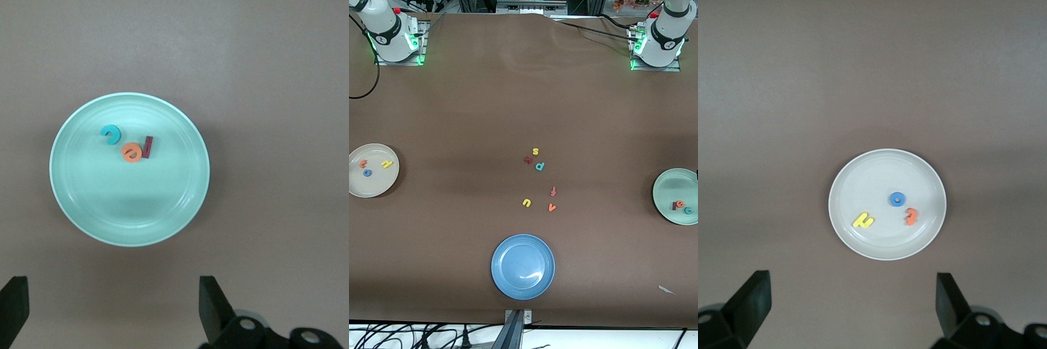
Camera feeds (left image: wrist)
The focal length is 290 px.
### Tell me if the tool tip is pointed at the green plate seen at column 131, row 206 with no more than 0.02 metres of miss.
yes

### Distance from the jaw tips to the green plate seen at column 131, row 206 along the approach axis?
0.222 metres

